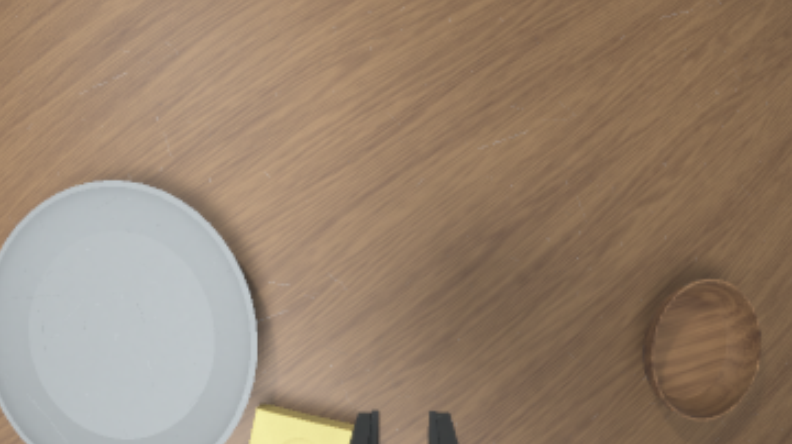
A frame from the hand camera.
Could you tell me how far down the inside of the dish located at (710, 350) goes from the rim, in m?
0.03m
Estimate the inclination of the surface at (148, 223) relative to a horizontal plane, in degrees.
30 degrees
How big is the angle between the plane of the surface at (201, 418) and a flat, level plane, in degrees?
30 degrees
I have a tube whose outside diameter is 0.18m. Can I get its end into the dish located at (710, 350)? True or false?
False
